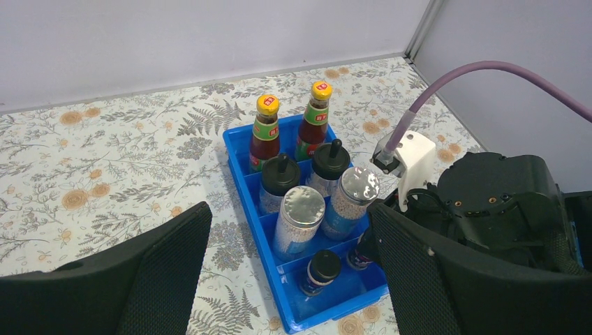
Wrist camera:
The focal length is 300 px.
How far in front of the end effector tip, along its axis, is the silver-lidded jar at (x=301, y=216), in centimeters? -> ~12.0 centimeters.
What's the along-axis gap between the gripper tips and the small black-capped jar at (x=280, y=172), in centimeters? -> ~21.0 centimeters.
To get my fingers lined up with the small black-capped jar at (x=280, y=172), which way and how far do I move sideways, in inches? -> 1.0 inches to the left.
